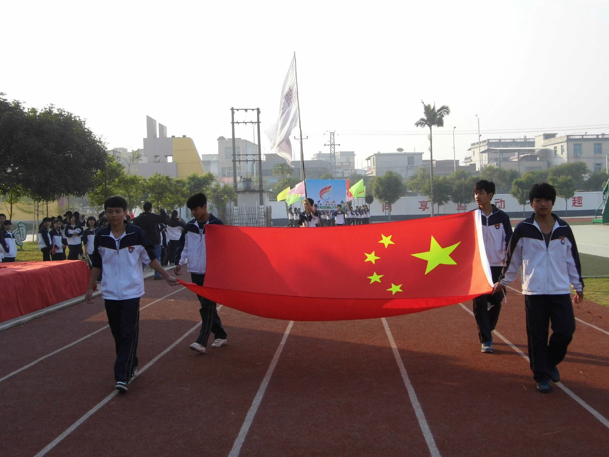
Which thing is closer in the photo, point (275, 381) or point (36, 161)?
point (275, 381)

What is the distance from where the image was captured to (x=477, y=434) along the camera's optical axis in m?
4.11

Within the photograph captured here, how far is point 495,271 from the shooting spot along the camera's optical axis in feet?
20.6

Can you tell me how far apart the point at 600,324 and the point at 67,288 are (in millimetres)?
9692

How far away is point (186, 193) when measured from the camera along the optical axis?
129ft

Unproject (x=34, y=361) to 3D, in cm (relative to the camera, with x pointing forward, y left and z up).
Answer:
(663, 331, -163)

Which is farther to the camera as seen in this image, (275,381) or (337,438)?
(275,381)

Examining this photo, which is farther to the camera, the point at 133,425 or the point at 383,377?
the point at 383,377

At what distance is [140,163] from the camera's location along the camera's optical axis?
6664 cm

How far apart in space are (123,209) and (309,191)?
85.9ft

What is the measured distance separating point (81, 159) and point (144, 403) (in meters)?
21.0

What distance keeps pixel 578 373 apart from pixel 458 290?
58.1 inches

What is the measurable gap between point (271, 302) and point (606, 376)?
349 cm

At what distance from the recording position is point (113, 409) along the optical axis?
15.9 ft

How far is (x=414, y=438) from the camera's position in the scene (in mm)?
4096

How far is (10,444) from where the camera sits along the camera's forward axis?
13.7ft

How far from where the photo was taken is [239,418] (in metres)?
4.57

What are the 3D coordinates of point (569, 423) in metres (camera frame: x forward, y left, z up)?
(4.29, -2.12, -1.55)

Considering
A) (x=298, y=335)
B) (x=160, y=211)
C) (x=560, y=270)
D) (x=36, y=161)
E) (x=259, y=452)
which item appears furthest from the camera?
(x=36, y=161)

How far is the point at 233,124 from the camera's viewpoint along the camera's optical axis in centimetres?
3784

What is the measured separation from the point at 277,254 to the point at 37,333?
171 inches

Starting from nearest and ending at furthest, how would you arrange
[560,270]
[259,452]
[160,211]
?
[259,452]
[560,270]
[160,211]

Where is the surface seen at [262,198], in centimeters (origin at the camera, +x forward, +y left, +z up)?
(3500, 270, 195)
